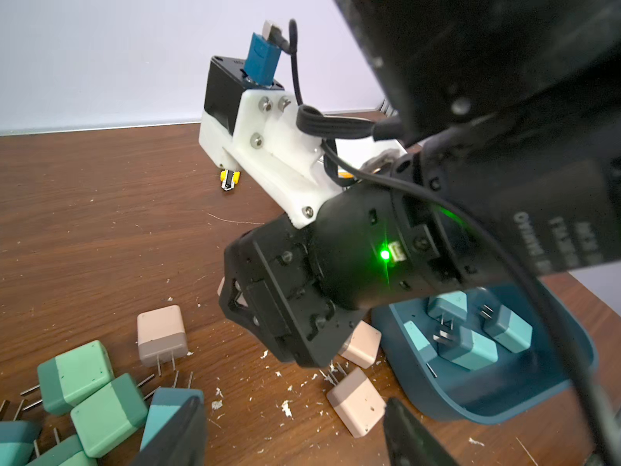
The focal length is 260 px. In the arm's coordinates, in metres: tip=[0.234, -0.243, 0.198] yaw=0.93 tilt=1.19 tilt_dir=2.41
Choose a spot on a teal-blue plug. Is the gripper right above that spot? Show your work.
Teal-blue plug: pixel (505, 326)
Spot straight below the gripper: (247, 456)
Error right in the image ≈ 0.314 m
Error up in the image ≈ 0.128 m
Image right, in the arm's axes = (cos(yaw), sin(yaw)) = (cos(0.93), sin(0.93)) = (0.598, 0.802)
Image up, in the arm's axes = (-sin(yaw), cos(yaw)) = (-0.802, 0.598)
Move = error right × image right + error up × image up = 0.314 × (0.598, 0.802) + 0.128 × (-0.802, 0.598) = (0.085, 0.328) m
Goal = tip + move = (0.234, -0.243) + (0.085, 0.328) = (0.319, 0.085) m
Distance to move = √(0.085² + 0.328²) = 0.339 m
Lined up (within 0.02 m)? 0.339 ≥ 0.02, so no
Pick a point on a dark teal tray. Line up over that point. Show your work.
Dark teal tray: pixel (485, 395)
Spot straight below the gripper: (247, 456)
Error right in the image ≈ 0.265 m
Error up in the image ≈ 0.056 m
Image right, in the arm's axes = (cos(yaw), sin(yaw)) = (cos(0.93), sin(0.93)) = (0.598, 0.802)
Image up, in the arm's axes = (-sin(yaw), cos(yaw)) = (-0.802, 0.598)
Move = error right × image right + error up × image up = 0.265 × (0.598, 0.802) + 0.056 × (-0.802, 0.598) = (0.114, 0.246) m
Goal = tip + move = (0.234, -0.243) + (0.114, 0.246) = (0.348, 0.003) m
Distance to move = √(0.114² + 0.246²) = 0.271 m
Lined up before the move (within 0.02 m)? 0.271 ≥ 0.02, so no
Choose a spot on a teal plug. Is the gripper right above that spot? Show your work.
Teal plug: pixel (467, 348)
Spot straight below the gripper: (247, 456)
Error right in the image ≈ 0.230 m
Error up in the image ≈ 0.091 m
Image right, in the arm's axes = (cos(yaw), sin(yaw)) = (cos(0.93), sin(0.93)) = (0.598, 0.802)
Image up, in the arm's axes = (-sin(yaw), cos(yaw)) = (-0.802, 0.598)
Move = error right × image right + error up × image up = 0.230 × (0.598, 0.802) + 0.091 × (-0.802, 0.598) = (0.065, 0.239) m
Goal = tip + move = (0.234, -0.243) + (0.065, 0.239) = (0.299, -0.004) m
Distance to move = √(0.065² + 0.239²) = 0.248 m
Lined up (within 0.02 m)? 0.248 ≥ 0.02, so no
